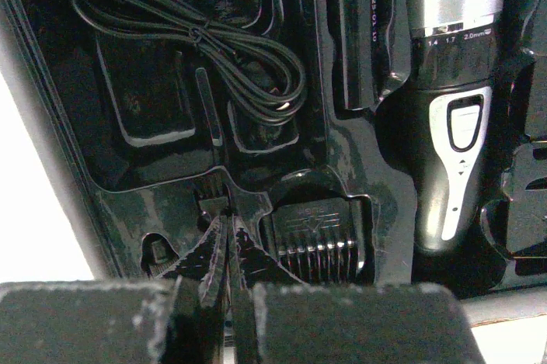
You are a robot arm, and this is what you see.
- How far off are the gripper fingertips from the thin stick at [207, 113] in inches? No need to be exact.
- 2 inches.
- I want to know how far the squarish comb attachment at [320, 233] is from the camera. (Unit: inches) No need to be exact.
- 6 inches.
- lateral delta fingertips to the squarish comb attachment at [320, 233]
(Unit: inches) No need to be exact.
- 2 inches to the right.
